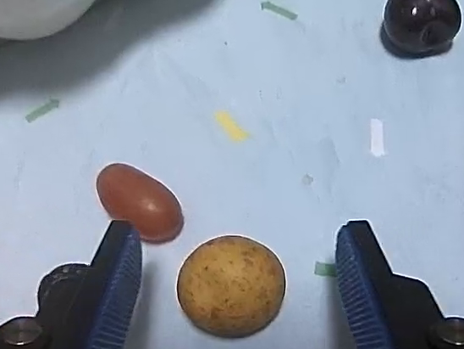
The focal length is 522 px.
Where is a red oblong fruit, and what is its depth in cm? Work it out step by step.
Location: (139, 203)
Edge pixels: (98, 174), (180, 231)
Apparent size = sqrt((180 - 98)^2 + (231 - 174)^2) = 100 px
True size: about 3.0 cm
Distance = focal length * true size / apparent size = 522 * 3.0 / 100 = 15.7 cm
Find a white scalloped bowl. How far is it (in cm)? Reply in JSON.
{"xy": [42, 27], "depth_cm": 17.4}
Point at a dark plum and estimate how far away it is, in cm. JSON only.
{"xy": [422, 19], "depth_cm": 17.7}
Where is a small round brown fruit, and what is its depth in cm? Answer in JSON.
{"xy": [232, 286], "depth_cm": 12.0}
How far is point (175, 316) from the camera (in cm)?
13.5
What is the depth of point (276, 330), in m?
0.130
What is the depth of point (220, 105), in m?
0.182
